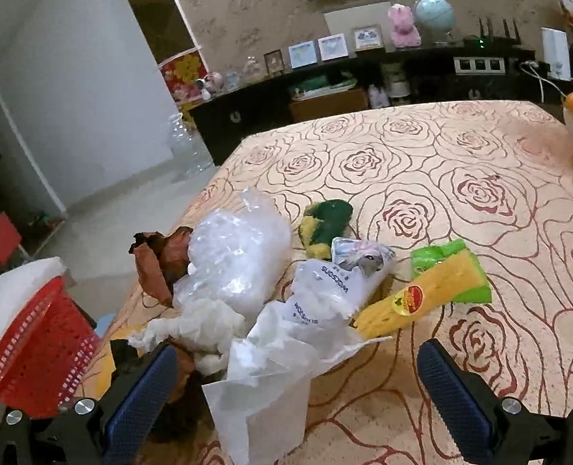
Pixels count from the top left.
Which of pixel (345, 96) and pixel (248, 184) is at the front, depth-wise?
pixel (248, 184)
Which of the two, pixel (332, 105) or pixel (382, 226), is further from the camera?
pixel (332, 105)
If I'm looking through this camera, how far away is pixel (268, 17)? Roughly is fine.
1.4 m
Which has the lower depth value, pixel (68, 354) or pixel (120, 260)?
pixel (68, 354)
